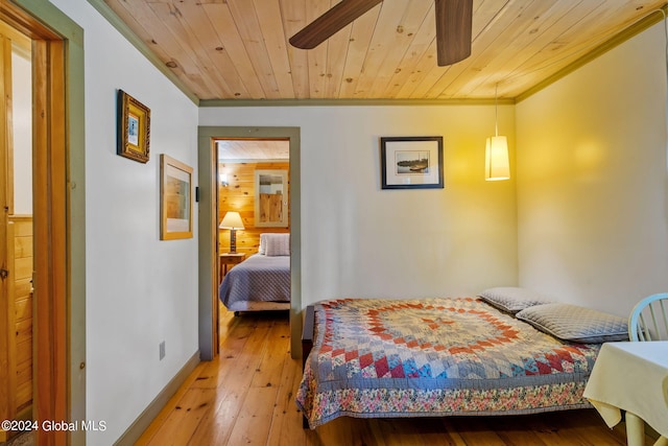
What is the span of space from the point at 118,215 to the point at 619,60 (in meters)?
2.97

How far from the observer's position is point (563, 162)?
7.59 feet

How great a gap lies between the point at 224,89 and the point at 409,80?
4.87 ft

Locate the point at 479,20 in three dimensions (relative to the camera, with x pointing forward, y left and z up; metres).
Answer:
(1.67, -0.78, 1.08)

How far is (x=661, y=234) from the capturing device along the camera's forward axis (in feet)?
5.47

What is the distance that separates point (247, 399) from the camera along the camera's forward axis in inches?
83.7

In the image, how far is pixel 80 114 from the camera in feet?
4.40

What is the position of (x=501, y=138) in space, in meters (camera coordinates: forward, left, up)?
(2.55, -1.37, 0.69)

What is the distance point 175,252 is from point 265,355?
1.24 m

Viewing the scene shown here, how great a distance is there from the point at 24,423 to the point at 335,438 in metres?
1.81

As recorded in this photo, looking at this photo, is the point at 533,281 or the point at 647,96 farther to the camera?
the point at 533,281

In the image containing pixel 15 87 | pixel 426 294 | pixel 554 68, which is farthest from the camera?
pixel 426 294

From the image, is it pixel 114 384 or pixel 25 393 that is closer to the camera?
pixel 114 384

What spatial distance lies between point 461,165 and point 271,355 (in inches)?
95.9

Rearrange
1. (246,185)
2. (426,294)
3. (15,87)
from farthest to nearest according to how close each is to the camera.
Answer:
(246,185) > (426,294) > (15,87)

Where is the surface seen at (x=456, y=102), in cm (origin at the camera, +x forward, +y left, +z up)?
(284, -112, 109)

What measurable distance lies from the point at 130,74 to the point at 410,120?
84.2 inches

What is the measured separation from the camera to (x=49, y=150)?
4.12 feet

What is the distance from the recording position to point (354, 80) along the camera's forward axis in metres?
2.43

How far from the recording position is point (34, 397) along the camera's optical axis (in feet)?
4.08

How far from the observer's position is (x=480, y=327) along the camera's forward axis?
2098 mm

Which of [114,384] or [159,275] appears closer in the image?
[114,384]

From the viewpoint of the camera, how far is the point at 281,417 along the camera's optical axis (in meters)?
1.93
